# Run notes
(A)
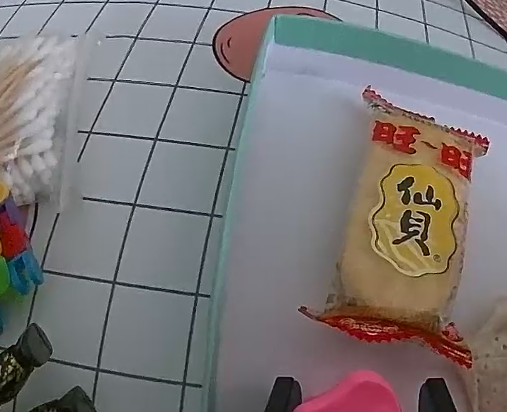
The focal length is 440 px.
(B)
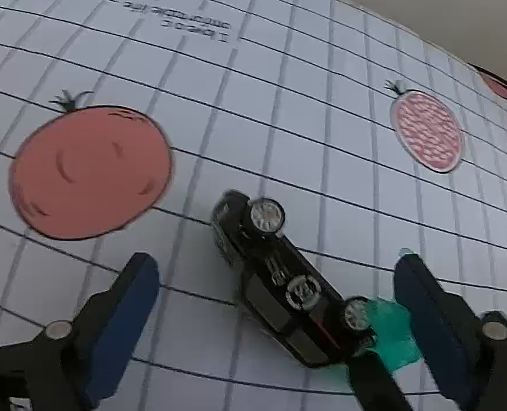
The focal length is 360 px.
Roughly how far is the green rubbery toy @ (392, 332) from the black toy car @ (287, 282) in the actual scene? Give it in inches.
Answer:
1.5 inches
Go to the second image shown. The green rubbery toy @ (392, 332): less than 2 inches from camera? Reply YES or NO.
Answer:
NO
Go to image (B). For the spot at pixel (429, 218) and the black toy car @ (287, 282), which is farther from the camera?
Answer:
the spot at pixel (429, 218)
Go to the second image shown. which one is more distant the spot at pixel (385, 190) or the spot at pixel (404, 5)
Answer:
the spot at pixel (404, 5)
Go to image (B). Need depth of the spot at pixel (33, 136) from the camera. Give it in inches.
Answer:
4.7 inches
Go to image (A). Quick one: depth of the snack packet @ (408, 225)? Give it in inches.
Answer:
4.7 inches
